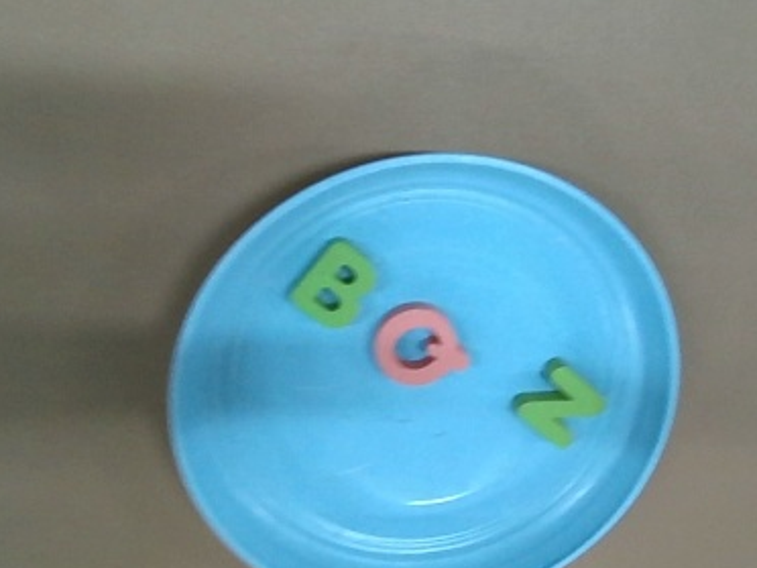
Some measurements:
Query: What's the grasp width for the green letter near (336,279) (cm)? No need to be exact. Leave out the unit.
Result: 2
